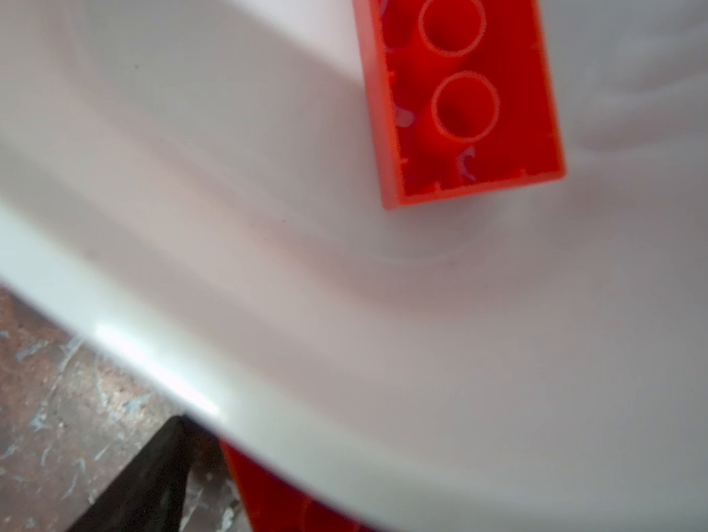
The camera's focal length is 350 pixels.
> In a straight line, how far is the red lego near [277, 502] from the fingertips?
0.018m away.
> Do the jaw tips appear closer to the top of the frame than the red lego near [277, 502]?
Yes.
